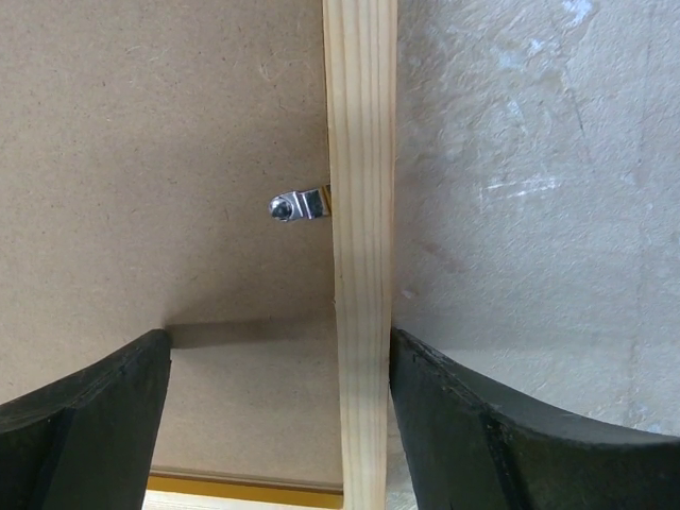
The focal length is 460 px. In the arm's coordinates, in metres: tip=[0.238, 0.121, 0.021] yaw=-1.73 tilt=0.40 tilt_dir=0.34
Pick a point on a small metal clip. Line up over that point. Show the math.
Small metal clip: at (292, 206)
Spot straight below the gripper: (282, 328)
Offset right in the image ≈ 0.003 m
Offset up in the image ≈ 0.044 m
Image right, in the arm's axes = (cos(yaw), sin(yaw)) = (cos(-1.73), sin(-1.73)) = (-0.159, -0.987)
Image up, in the arm's axes = (-sin(yaw), cos(yaw)) = (0.987, -0.159)
Move = offset right * image right + offset up * image up = 0.003 * (-0.159, -0.987) + 0.044 * (0.987, -0.159) = (0.043, -0.010) m
Target = tip + move = (0.238, 0.121) + (0.043, -0.010) = (0.281, 0.111) m
Length of the move = sqrt(0.043^2 + (-0.010)^2) = 0.044 m
Already lined up (within 0.02 m)? 0.044 >= 0.02, so no
